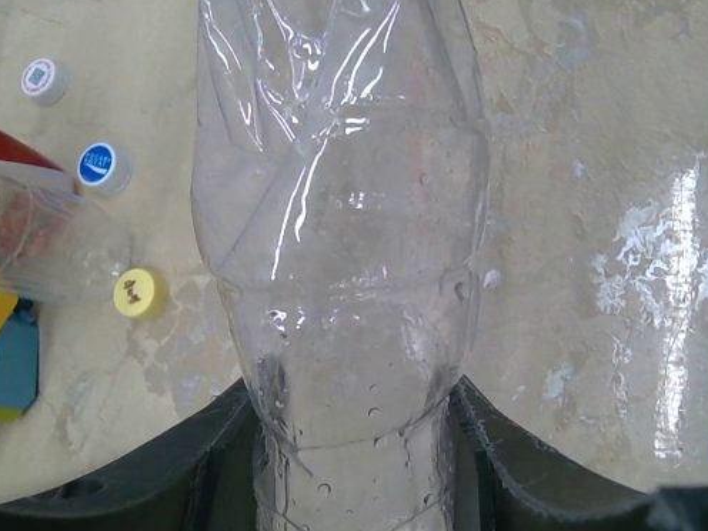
Q: Say the depth of the spot at [60, 366].
Options: 35.0 centimeters | 18.4 centimeters | 66.4 centimeters
A: 35.0 centimeters
Q: From where this photo was taken, how far away is the spot at [129, 416]?
Options: 6.8 centimeters | 19.4 centimeters | 11.5 centimeters | 32.6 centimeters
A: 32.6 centimeters
Q: I need to know: is the spot at [6, 306] nearer the camera than the spot at [87, 56] is?
Options: Yes | No
A: Yes
Q: Give me the range from the camera to the spot at [16, 441].
Options: 72.4 centimeters | 34.7 centimeters
A: 34.7 centimeters
